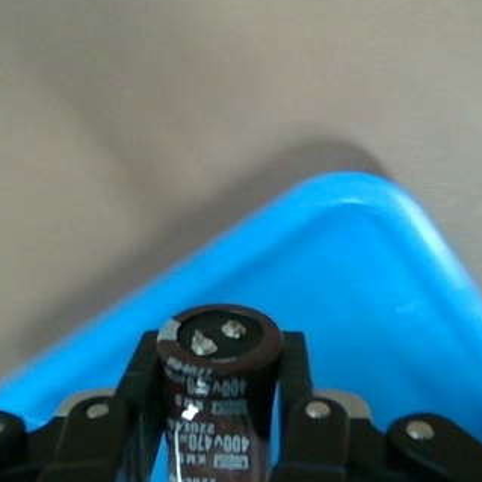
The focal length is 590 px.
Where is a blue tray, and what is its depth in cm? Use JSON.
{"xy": [342, 260], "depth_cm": 28.7}
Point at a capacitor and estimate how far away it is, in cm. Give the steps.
Pixel: (218, 351)
Edge pixels: (166, 413), (271, 413)
Size in the image = 271 - 166 = 105 px
Real size: about 2.4 cm
Depth = focal length * real size / size in the image = 590 * 2.4 / 105 = 13.5 cm
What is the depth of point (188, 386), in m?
0.129
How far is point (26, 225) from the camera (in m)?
0.298
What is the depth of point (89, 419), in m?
0.115
